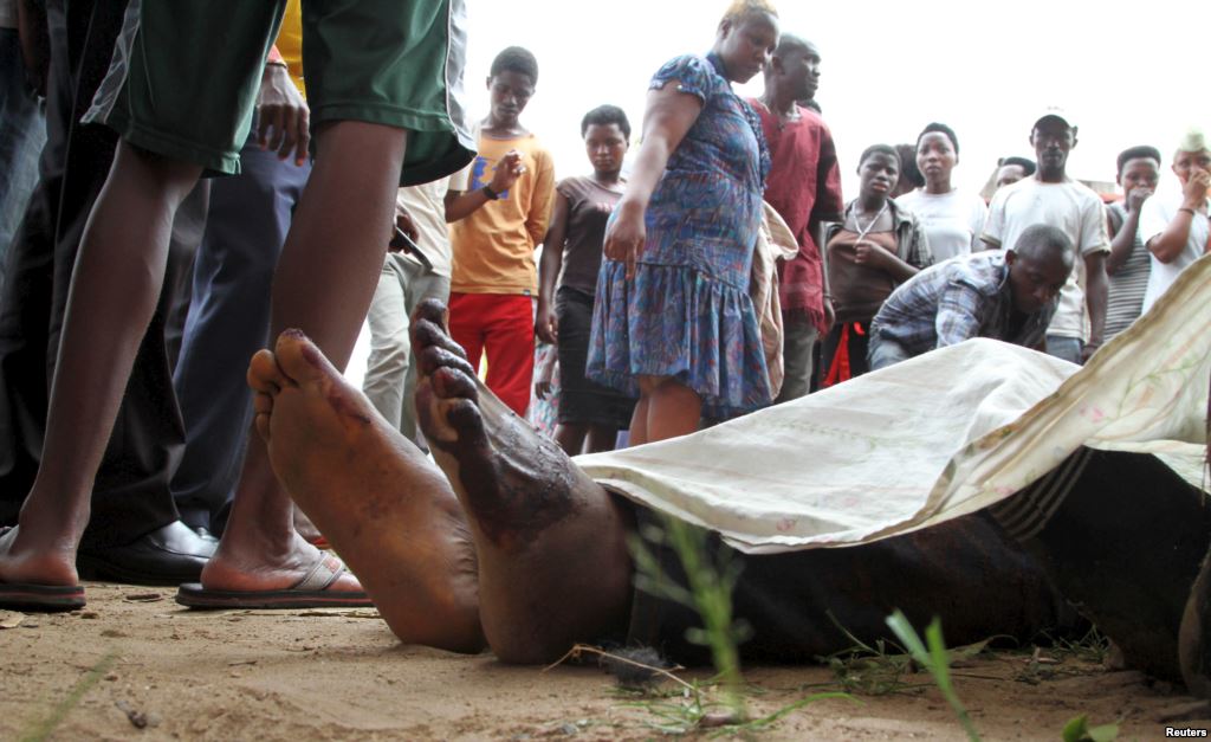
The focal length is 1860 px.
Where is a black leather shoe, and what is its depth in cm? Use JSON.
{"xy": [150, 557], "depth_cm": 334.6}
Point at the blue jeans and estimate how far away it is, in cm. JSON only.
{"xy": [231, 326], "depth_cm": 375.8}
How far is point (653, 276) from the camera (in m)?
4.520
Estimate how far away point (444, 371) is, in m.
2.426
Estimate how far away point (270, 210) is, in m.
3.759
